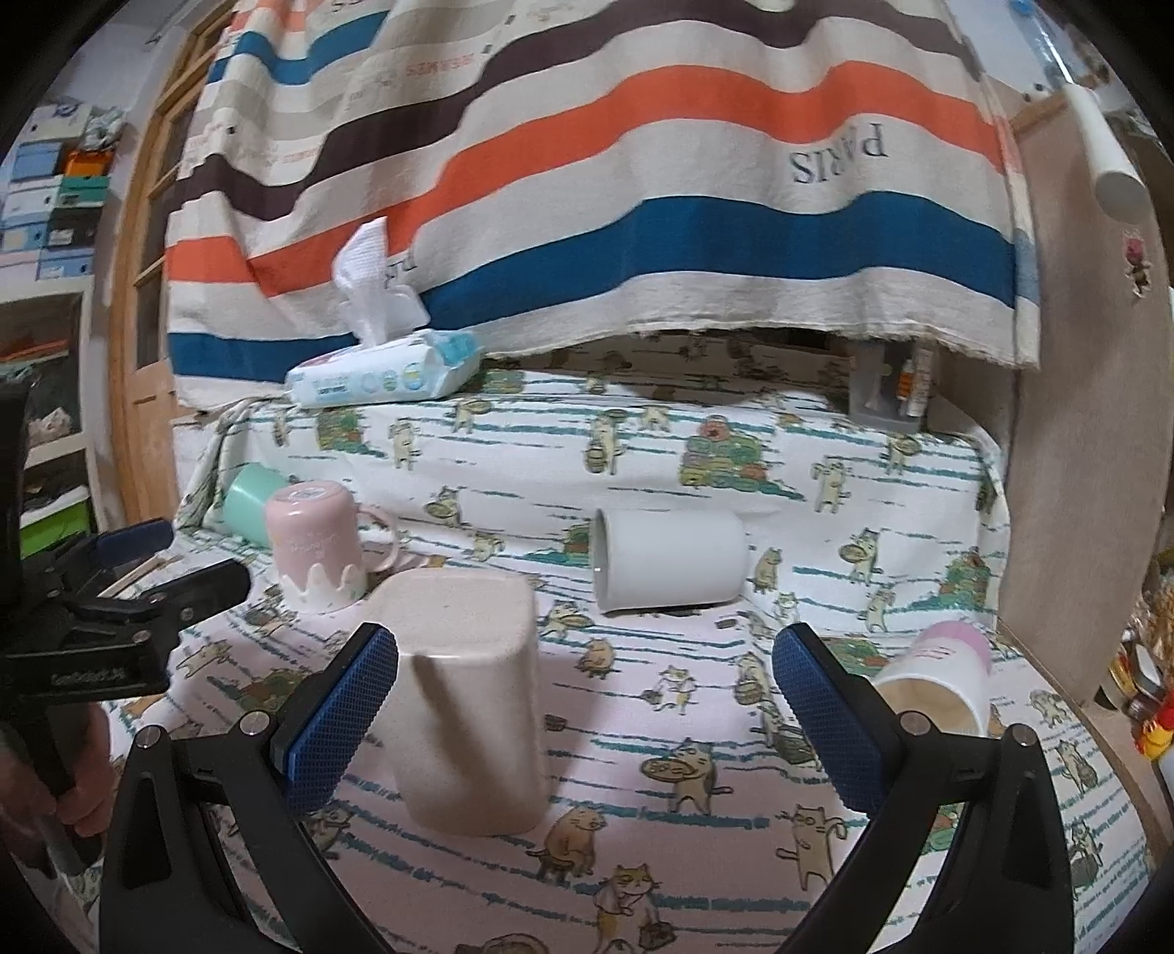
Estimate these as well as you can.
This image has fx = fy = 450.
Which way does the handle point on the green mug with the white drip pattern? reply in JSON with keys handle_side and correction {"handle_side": "right", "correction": "the mug with the white drip pattern is pink, not green"}
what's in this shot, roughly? A gripper with blue-padded jaws faces several cups scattered on a cat-print cloth, with a striped curtain behind and a second handheld gripper at the left.
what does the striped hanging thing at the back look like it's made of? It looks like woven fabric with a frayed bottom edge.
How far from the camera would you say the lilac-rimmed paper cup at <936, 679> is? (in mm) It's about 135 millimeters away.
Hey, how wide's the white cup at <668, 558>? (in mm) 73 millimeters
Please tell me whether the mint cup at <250, 496> or the white cup at <668, 558> is farther from the camera. The mint cup is the more distant one.
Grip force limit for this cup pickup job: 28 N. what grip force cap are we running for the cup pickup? The grip force is capped at 28 N.
